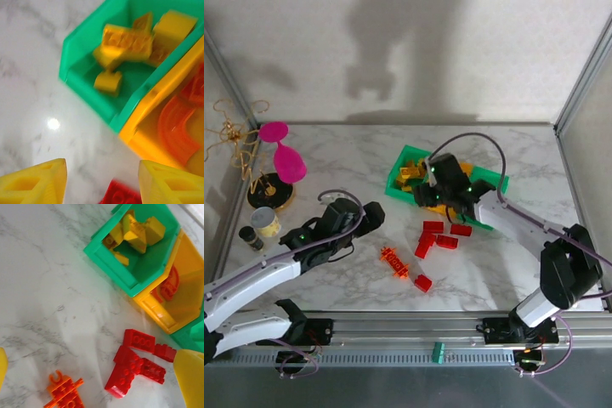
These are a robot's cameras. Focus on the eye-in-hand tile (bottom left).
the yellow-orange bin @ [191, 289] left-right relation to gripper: right
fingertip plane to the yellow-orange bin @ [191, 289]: 267 mm
